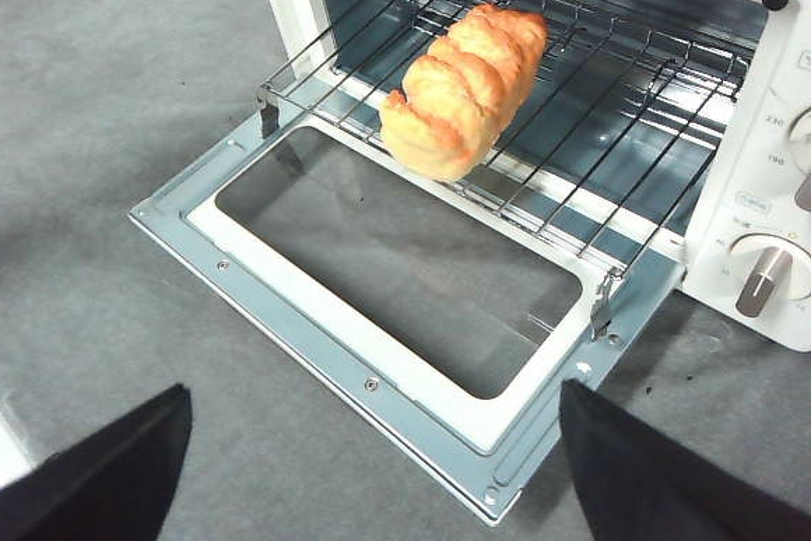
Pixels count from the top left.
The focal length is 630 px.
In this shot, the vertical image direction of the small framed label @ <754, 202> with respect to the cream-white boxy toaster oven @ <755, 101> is down.
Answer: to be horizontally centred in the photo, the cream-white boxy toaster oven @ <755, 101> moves left.
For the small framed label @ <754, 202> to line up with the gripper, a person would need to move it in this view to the left.
